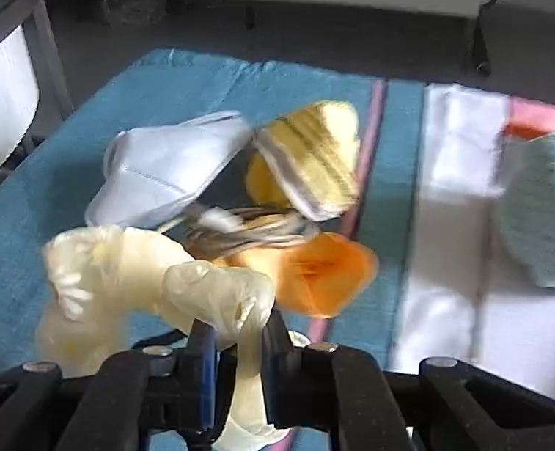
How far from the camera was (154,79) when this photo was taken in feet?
1.50

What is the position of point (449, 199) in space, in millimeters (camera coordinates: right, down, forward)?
(107, -15, 327)

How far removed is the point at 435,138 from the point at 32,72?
62.0cm

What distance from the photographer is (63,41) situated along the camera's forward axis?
4.771ft

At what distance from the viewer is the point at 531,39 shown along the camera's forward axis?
4.442 ft

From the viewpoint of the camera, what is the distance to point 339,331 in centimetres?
26.0

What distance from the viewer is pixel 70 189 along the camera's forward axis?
0.35 meters

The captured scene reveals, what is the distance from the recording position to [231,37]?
55.16 inches

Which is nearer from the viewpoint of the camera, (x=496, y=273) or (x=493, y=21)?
(x=496, y=273)

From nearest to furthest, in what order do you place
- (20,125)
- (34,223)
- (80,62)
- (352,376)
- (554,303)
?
(352,376) → (554,303) → (34,223) → (20,125) → (80,62)

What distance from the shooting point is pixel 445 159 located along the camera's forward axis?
357 mm

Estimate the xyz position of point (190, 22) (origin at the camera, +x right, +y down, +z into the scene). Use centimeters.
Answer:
(-24.3, -58.3, 147.9)

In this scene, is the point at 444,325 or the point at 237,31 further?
the point at 237,31

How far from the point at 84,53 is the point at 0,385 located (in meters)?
1.48

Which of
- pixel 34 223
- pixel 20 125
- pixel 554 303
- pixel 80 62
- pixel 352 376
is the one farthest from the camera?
pixel 80 62

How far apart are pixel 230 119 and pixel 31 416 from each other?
292 millimetres

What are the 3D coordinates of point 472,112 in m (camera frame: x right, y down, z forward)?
(0.150, -0.084, 0.392)

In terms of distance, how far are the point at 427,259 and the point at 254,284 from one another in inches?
7.23

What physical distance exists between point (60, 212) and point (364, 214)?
0.630 feet

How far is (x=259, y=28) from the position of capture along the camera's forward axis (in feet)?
4.69

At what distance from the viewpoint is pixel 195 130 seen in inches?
12.86

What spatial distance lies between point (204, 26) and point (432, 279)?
4.410ft

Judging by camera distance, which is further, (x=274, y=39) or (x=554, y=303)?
(x=274, y=39)
